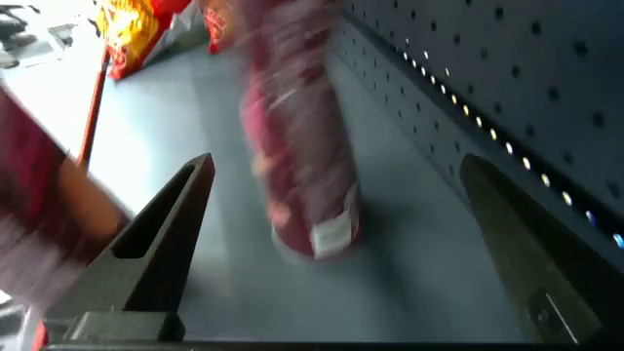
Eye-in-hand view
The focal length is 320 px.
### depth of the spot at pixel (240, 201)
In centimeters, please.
24.8 cm.

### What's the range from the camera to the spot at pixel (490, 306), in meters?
0.189 m.

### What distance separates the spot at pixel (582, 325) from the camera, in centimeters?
6.5 cm.

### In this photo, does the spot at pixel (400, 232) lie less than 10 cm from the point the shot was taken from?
Nope.

